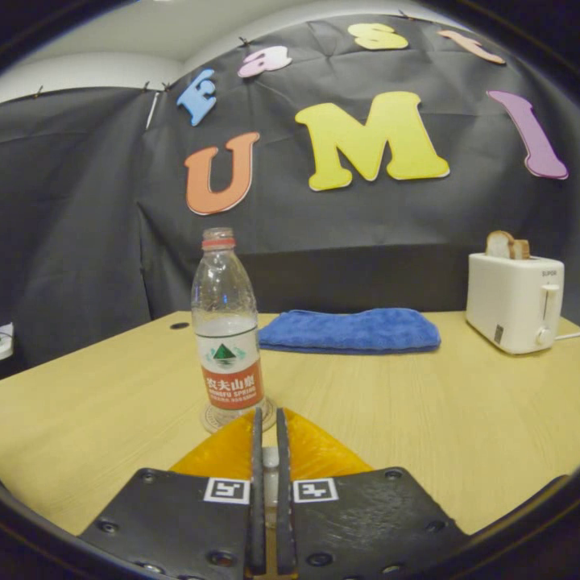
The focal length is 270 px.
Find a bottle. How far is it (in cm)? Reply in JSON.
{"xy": [224, 311], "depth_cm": 22.7}
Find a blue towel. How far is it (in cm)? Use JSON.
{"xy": [382, 331], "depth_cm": 46.8}
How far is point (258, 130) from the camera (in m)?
0.693
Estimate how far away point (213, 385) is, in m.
0.251
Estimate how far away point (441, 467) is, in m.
0.153
